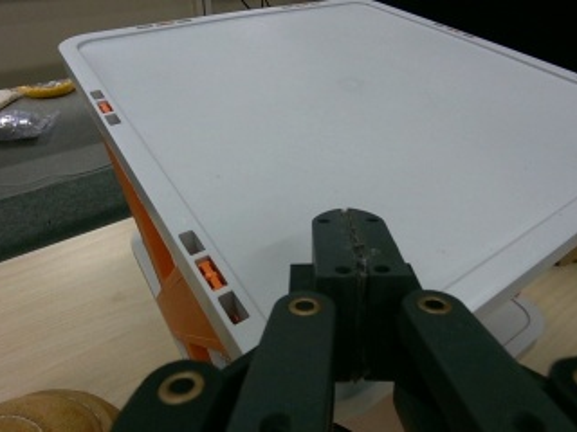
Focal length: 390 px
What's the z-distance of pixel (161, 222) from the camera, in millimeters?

125 millimeters.

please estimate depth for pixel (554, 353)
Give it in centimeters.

27.5 centimeters.

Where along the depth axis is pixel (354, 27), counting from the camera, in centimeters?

26.8 centimeters.

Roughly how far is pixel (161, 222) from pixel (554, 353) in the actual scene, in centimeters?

29.7 centimeters.

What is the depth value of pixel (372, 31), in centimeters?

26.6 centimeters.

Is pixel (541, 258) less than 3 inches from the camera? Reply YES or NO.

NO.

